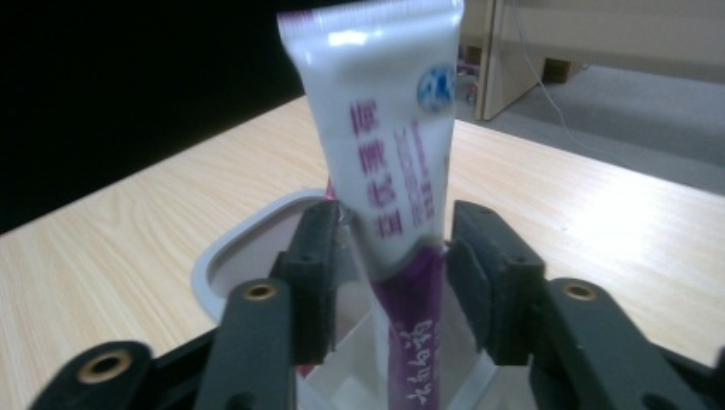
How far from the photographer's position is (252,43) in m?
0.501

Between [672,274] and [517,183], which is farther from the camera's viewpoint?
[517,183]

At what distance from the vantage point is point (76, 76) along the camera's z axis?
0.393 metres

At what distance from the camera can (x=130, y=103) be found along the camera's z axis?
43.5cm

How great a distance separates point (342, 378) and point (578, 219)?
229 mm

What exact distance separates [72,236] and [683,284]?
0.505m

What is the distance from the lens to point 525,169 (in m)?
0.363

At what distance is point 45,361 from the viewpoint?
0.251 m

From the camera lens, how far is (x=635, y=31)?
115.6cm

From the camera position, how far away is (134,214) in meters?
0.369

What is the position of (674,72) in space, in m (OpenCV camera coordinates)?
(0.971, -0.411, 1.145)

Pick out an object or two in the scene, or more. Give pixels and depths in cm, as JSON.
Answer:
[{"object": "white container", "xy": [231, 248], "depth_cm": 16.0}]

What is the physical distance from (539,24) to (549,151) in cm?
120.6

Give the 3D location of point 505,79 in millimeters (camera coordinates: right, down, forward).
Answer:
(628, -550, 1621)

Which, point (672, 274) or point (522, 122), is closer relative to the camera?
point (672, 274)

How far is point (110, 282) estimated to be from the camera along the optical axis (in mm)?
301

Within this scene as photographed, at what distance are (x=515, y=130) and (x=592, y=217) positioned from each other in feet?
4.643

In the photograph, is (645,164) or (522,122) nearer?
(645,164)
